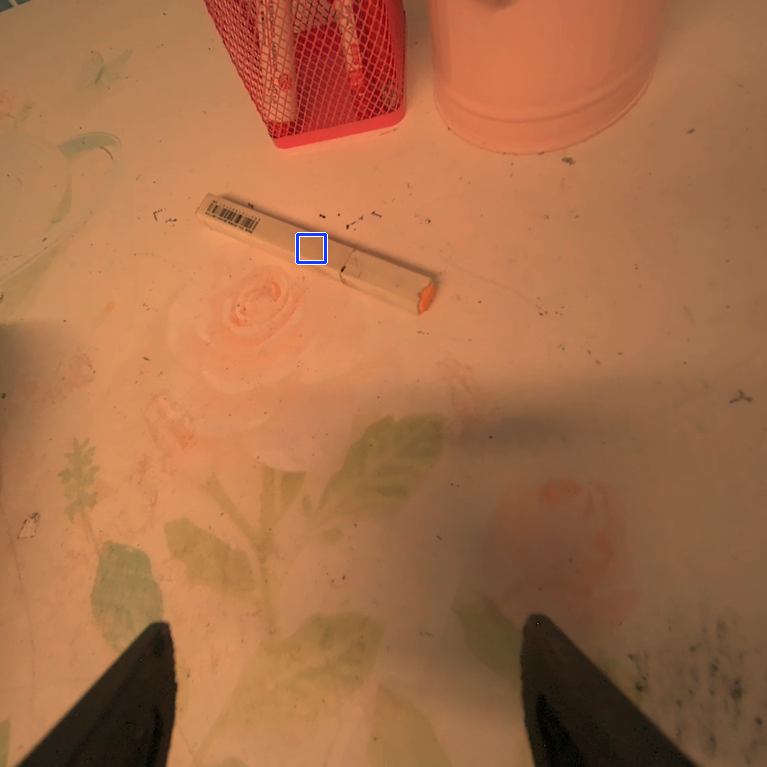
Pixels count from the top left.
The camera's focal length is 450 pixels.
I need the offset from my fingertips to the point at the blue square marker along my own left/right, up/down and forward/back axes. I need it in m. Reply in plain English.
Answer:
Should be 0.012 metres to the left, 0.044 metres up and 0.147 metres forward.
